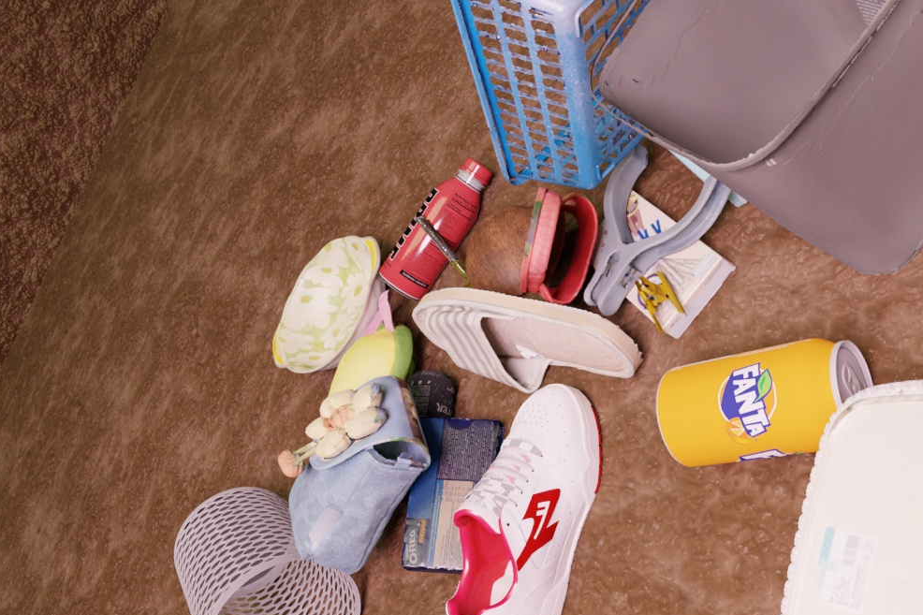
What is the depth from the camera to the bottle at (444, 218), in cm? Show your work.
Opposite edges: (482, 165), (397, 292)
Physical size across the view ≈ 18.1 cm
Size in the image = sqrt((482 - 397)^2 + (292 - 165)^2) = 153 px
Focal length ≈ 860 px
Distance = focal length * physical size / size in the image = 860 * 18.1 / 153 = 101.7 cm
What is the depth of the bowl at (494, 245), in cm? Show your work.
Opposite edges: (510, 206), (510, 295)
Physical size across the view ≈ 9.6 cm
Size in the image = 295 - 206 = 89 px
Distance = focal length * physical size / size in the image = 860 * 9.6 / 89 = 92.8 cm
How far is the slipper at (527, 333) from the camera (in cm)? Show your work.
Opposite edges: (411, 314), (641, 361)
Physical size across the view ≈ 22.5 cm
Size in the image = sqrt((641 - 411)^2 + (361 - 314)^2) = 235 px
Distance = focal length * physical size / size in the image = 860 * 22.5 / 235 = 82.3 cm
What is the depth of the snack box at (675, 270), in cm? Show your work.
Opposite edges: (629, 195), (732, 272)
Physical size across the view ≈ 11.8 cm
Size in the image = sqrt((732 - 629)^2 + (272 - 195)^2) = 129 px
Distance = focal length * physical size / size in the image = 860 * 11.8 / 129 = 78.7 cm
